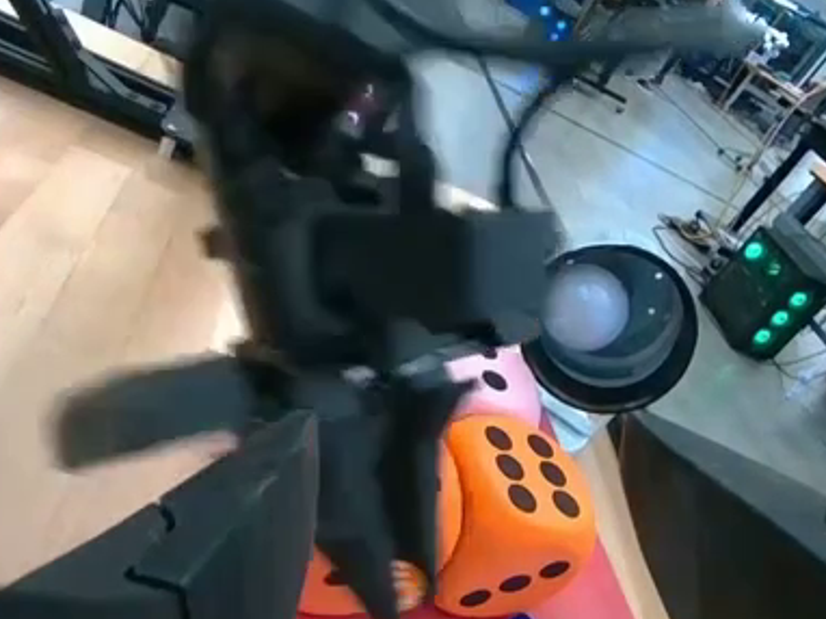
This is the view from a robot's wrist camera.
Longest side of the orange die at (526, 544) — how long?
9.7 cm.
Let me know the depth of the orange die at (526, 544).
33.6 cm.
